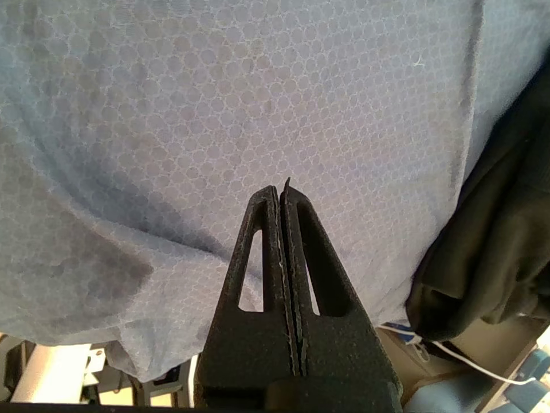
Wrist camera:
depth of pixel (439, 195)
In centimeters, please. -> 31.5
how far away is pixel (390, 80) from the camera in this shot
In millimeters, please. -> 227
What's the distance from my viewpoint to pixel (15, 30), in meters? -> 0.139
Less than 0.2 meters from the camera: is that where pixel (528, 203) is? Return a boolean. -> False
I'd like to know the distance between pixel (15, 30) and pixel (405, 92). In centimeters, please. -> 20.9
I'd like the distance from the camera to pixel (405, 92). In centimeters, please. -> 23.8
